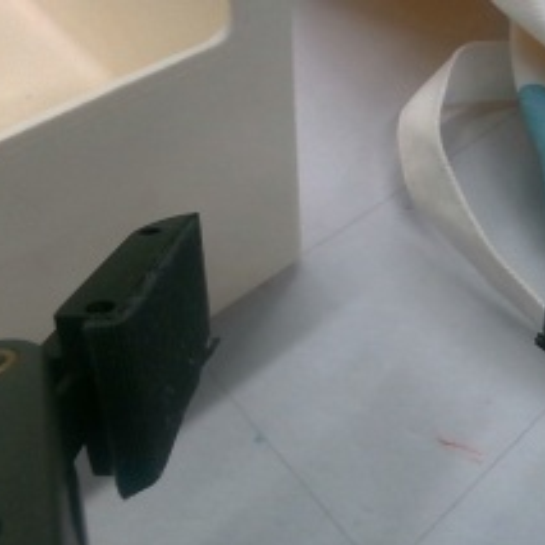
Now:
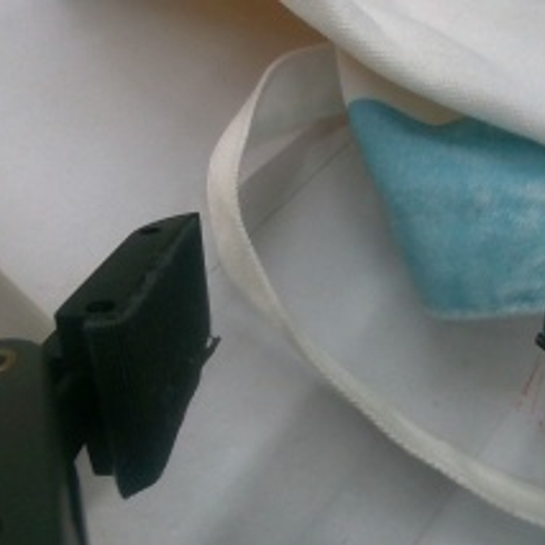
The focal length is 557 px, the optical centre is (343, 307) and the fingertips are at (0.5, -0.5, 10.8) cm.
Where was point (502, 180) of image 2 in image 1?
out of view
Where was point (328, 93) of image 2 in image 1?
[495, 80]
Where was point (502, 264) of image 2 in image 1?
out of view
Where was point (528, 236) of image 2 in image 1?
out of view
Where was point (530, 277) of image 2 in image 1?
out of view
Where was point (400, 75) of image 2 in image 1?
out of view
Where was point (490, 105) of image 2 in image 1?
out of view
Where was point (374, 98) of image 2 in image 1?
[543, 84]
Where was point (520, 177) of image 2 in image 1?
out of view
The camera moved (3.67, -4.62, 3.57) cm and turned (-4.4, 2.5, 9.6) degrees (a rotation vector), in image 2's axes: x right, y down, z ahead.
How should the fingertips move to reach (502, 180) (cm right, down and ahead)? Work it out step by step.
Match in image 1: out of view, so can't triangulate
Depth by eye ~ 13.5 cm
Right of the camera = (x - centre x) * depth / focal length = (502 - 343) * 13.5 / 557 = 3.9 cm
Down from the camera = (y - centre y) * depth / focal length = (180 - 307) * 13.5 / 557 = -3.1 cm
From the fingertips = (right, down, depth) - fingertips = (3.9, -3.1, 13.5) - (0.5, -0.5, 10.8) = (3.4, -2.6, 2.7) cm
Would closing now pinch that exact spot? no
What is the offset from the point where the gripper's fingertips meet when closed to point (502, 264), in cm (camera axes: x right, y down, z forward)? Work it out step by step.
Match in image 1: out of view, so can't triangulate
Depth by eye ~ 13.2 cm
Right of the camera = (x - centre x) * depth / focal length = (502 - 343) * 13.2 / 557 = 3.8 cm
Down from the camera = (y - centre y) * depth / focal length = (264 - 307) * 13.2 / 557 = -1.0 cm
From the fingertips = (right, down, depth) - fingertips = (3.8, -1.0, 13.2) - (0.5, -0.5, 10.8) = (3.3, -0.5, 2.4) cm
Would closing now pinch that exact spot? no
